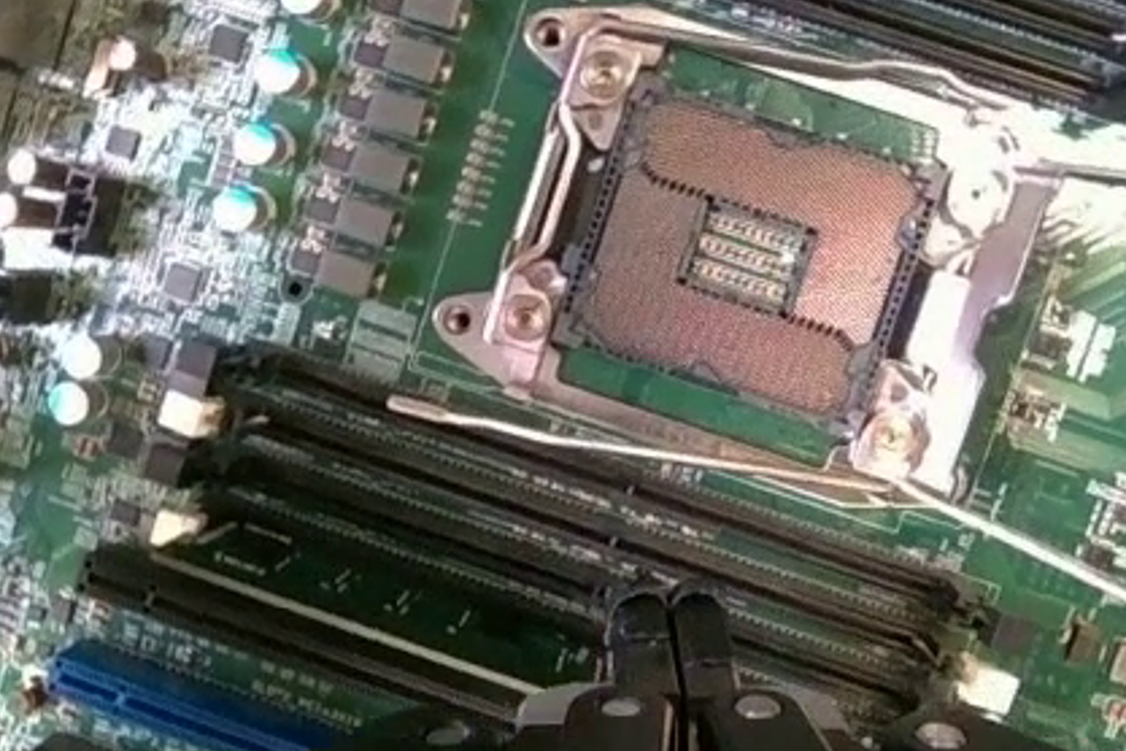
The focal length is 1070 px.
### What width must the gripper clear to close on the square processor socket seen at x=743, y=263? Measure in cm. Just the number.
5.8

